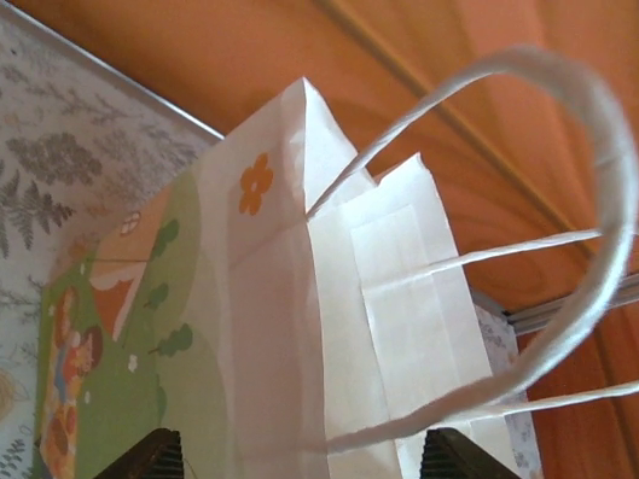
- How far from the tips of my gripper is the bag @ x=274, y=310?
- approximately 7.3 cm
